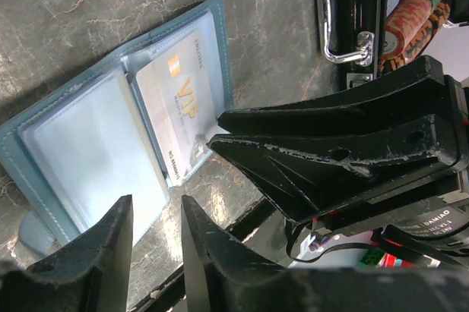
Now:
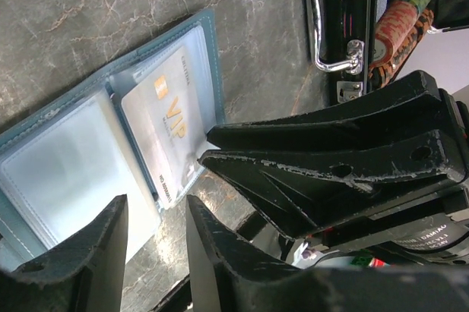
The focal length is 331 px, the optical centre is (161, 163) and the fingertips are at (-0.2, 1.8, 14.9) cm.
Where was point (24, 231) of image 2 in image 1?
[52, 201]
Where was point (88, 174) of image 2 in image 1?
[105, 147]
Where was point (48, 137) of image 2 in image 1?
[73, 109]
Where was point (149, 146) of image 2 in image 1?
[160, 122]
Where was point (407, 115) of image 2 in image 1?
[413, 101]
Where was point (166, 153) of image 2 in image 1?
[176, 131]
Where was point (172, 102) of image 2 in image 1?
[185, 82]
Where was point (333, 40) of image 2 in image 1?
[343, 31]
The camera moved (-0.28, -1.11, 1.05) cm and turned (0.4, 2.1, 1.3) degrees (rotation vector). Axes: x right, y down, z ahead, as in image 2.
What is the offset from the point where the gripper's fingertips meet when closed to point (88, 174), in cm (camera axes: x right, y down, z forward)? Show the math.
Match in image 1: (105, 147)
Lens distortion: small
With the camera's turn undone = (105, 147) rotated by (-0.4, -2.1, -1.3) degrees = (92, 151)
Parallax in y = 151 - 174 = -23 px
Pixels from centre = 151 - 163 = -12 px
Depth = (focal length × move down - pixels from centre × move ahead) / parallax = (331 × (-1.11) - (-12) × 1.05) / (-23) = (-367.41 - (-12.6)) / (-23) = -354.81 / (-23) = 15.4 cm
Right of the camera = (x - centre x) × depth / focal length = (88 - 161) × 15.4 / 331 = -3.4 cm
Down from the camera = (y - centre y) × depth / focal length = (174 - 163) × 15.4 / 331 = 0.5 cm
Offset = (right, down, depth) - fingertips = (-3.4, 0.5, 15.4) - (-0.2, 1.8, 14.9) = (-3.2, -1.3, 0.5) cm
Is that point where the fingertips would close? maybe
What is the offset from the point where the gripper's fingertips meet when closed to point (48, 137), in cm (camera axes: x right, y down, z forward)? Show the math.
Match in image 1: (73, 109)
Lens distortion: small
With the camera's turn undone = (73, 109) rotated by (-0.4, -2.1, -1.3) degrees = (59, 113)
Parallax in y = 113 - 137 = -24 px
Pixels from centre = 113 - 163 = -50 px
Depth = (focal length × move down - pixels from centre × move ahead) / parallax = (331 × (-1.11) - (-50) × 1.05) / (-24) = (-367.41 - (-52.5)) / (-24) = -314.91 / (-24) = 13.1 cm
Right of the camera = (x - centre x) × depth / focal length = (48 - 161) × 13.1 / 331 = -4.5 cm
Down from the camera = (y - centre y) × depth / focal length = (137 - 163) × 13.1 / 331 = -1.0 cm
Offset = (right, down, depth) - fingertips = (-4.5, -1.0, 13.1) - (-0.2, 1.8, 14.9) = (-4.3, -2.8, -1.8) cm
Is that point where the fingertips would close? no
